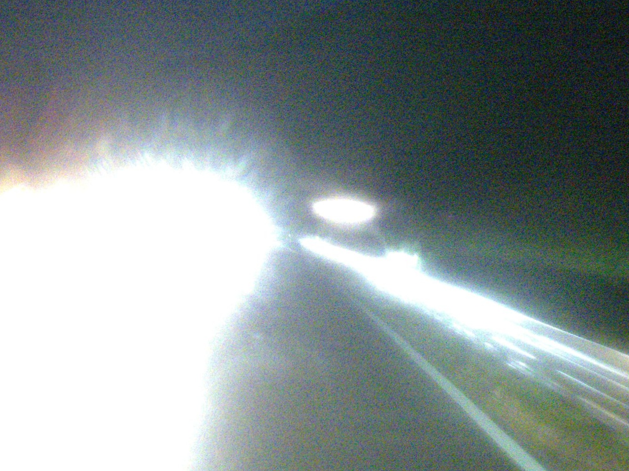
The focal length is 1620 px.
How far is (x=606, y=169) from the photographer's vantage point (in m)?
35.4

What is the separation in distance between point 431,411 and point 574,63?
24.9m

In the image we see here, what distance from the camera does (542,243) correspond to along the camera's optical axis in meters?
34.9

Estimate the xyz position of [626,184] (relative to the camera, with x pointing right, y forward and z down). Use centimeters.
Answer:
(629, 3261, -102)

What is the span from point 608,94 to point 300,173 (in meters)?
44.1

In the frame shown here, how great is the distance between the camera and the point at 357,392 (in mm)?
15209

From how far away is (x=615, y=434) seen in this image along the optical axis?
11.0 metres

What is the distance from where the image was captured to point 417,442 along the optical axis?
11.6 metres

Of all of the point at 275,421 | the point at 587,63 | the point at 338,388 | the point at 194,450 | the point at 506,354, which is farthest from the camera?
the point at 587,63

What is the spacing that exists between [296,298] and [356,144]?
314 inches

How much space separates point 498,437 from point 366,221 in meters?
67.0

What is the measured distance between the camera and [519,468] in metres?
10.4

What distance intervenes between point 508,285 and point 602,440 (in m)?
20.8

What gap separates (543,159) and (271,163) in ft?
133

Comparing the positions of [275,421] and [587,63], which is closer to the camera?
[275,421]

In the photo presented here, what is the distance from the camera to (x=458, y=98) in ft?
257

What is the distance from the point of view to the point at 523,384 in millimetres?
14268

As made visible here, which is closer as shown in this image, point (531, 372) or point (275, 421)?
point (275, 421)

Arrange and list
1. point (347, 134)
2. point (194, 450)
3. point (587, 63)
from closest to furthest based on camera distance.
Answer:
point (194, 450) < point (587, 63) < point (347, 134)

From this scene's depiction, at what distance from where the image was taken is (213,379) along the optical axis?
16.7 m

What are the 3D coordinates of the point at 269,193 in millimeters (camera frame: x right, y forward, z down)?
(-2165, 78829, -2031)

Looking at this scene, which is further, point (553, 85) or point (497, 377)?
point (553, 85)

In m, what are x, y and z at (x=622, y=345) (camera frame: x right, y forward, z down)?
(3.33, 17.51, 1.18)
